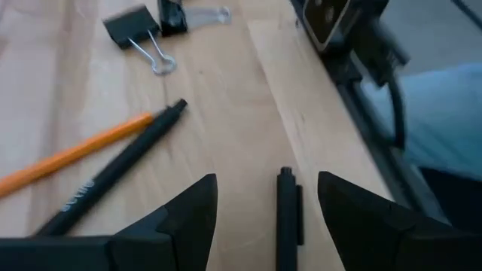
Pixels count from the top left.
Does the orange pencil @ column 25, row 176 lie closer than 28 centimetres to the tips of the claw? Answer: yep
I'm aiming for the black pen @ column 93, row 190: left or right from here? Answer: The answer is left.
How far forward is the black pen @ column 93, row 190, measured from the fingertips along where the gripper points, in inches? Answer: It's 0.3 inches.
